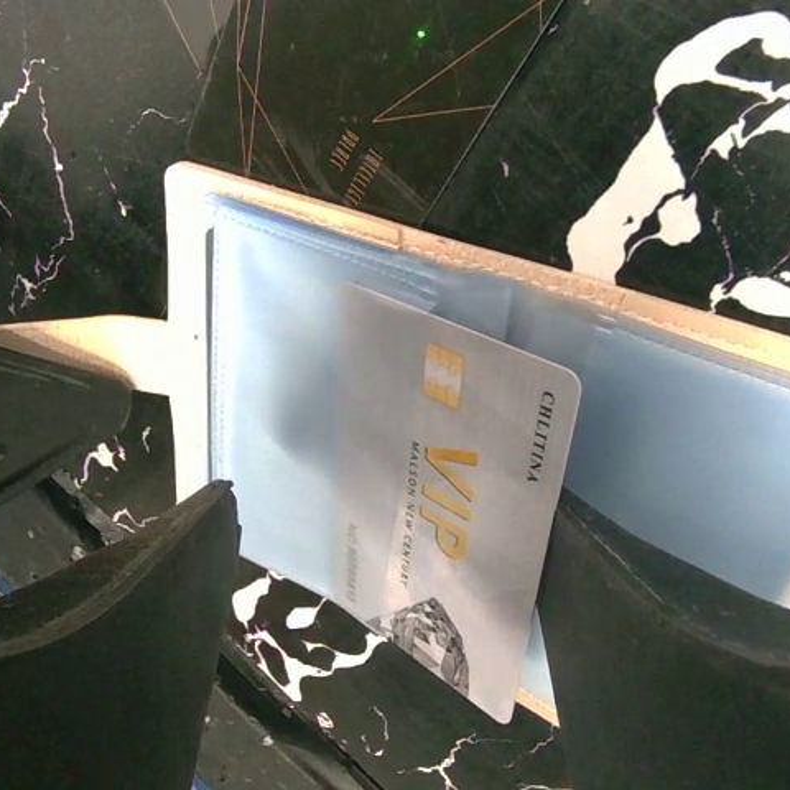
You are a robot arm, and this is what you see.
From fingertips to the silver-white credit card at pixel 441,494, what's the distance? 1.3 centimeters
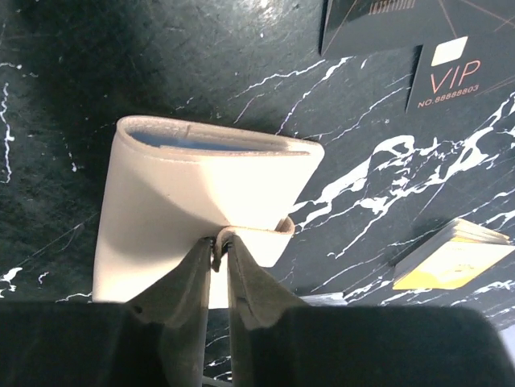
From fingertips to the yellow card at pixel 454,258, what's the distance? 18.9 centimeters
